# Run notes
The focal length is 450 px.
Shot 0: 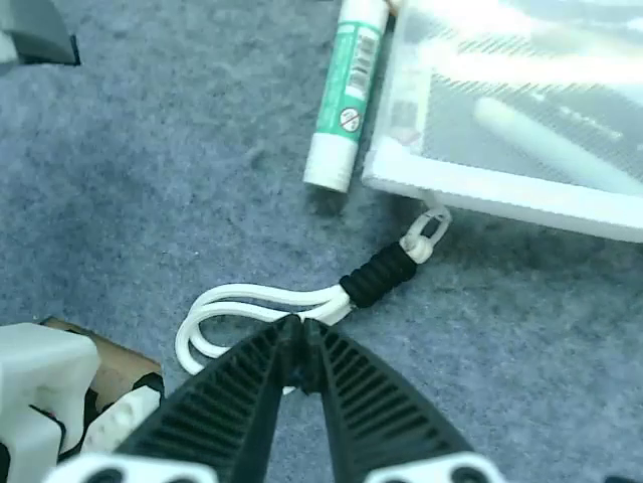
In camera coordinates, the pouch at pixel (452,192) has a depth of 14.9cm.
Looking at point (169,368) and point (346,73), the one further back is point (169,368).
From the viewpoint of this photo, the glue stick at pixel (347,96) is 18.1cm away.
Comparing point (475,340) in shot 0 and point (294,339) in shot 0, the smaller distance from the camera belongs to point (294,339) in shot 0.
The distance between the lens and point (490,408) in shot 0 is 18.2cm.
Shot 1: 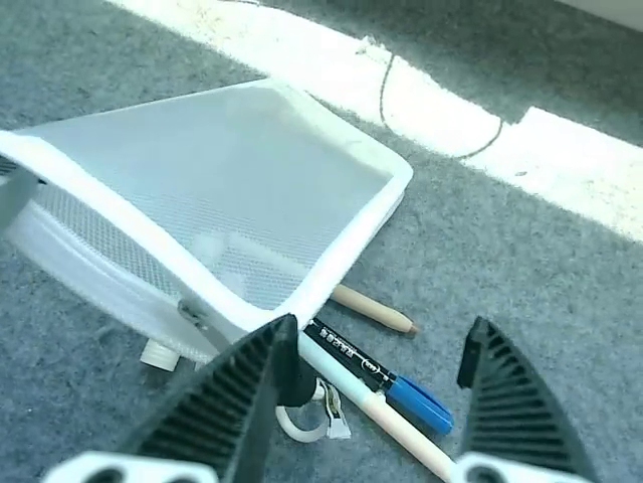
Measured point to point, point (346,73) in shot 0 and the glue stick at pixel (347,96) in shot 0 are 0.9cm apart.
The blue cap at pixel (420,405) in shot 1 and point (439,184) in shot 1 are 14.8cm apart.
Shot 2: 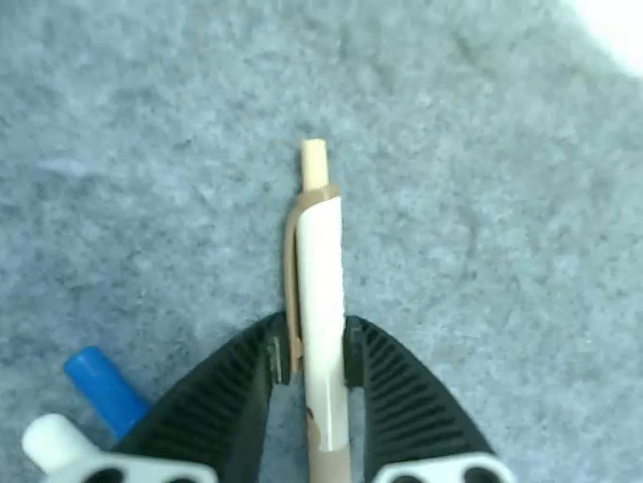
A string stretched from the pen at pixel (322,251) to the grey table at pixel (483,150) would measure 4.7cm.
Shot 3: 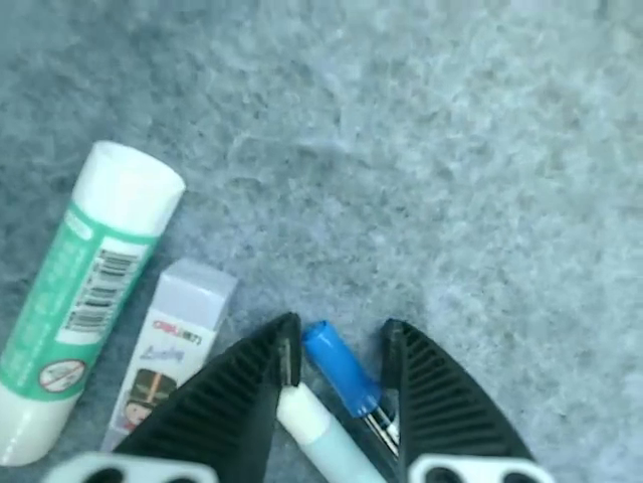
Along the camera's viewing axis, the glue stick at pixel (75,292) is 9.6cm out.
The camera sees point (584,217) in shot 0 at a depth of 14.3cm.
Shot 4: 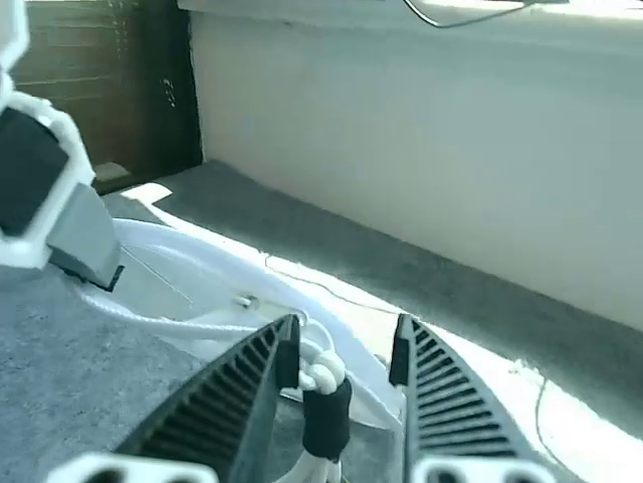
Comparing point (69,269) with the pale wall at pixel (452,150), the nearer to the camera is point (69,269).
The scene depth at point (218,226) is 57.4cm.
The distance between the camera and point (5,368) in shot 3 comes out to 10.2cm.
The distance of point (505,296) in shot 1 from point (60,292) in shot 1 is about 27.5cm.
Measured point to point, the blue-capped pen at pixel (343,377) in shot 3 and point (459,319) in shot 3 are 3.4cm apart.
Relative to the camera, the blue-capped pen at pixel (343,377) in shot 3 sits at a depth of 11.4cm.
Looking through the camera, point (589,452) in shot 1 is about 26.0cm away.
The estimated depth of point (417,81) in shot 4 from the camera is 45.9cm.
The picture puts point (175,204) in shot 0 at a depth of 21.9cm.
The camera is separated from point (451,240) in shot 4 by 51.2cm.
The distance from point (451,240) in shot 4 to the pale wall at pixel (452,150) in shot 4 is 10.4cm.
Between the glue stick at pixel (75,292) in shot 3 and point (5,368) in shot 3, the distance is 2.7cm.
